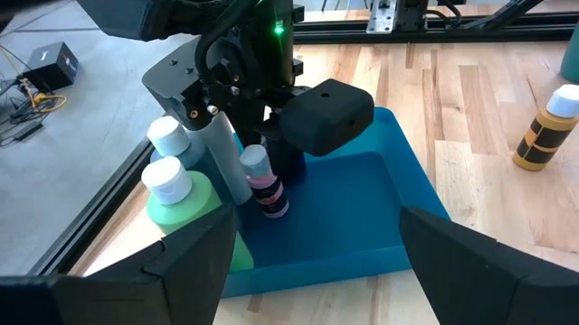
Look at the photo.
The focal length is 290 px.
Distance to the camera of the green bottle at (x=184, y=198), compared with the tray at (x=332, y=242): closer.
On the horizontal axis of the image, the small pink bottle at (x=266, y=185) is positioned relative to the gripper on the left.
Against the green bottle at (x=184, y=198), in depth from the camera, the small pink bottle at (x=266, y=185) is farther.
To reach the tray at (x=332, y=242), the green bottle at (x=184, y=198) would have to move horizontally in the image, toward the right.
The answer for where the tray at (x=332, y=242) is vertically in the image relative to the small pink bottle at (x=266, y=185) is down.
